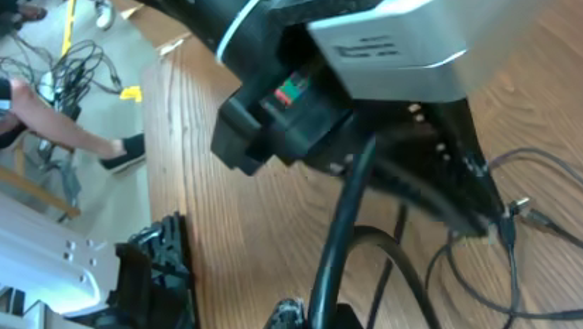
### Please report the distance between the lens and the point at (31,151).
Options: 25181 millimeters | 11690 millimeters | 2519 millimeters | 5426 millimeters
2519 millimeters

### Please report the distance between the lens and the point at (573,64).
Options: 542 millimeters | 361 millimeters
542 millimeters

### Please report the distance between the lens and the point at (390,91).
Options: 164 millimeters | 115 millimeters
115 millimeters

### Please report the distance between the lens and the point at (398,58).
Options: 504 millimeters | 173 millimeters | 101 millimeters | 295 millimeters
101 millimeters

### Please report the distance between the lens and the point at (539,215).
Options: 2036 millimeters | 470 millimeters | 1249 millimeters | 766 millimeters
470 millimeters

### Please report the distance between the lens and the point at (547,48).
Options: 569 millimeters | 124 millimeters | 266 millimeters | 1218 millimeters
569 millimeters

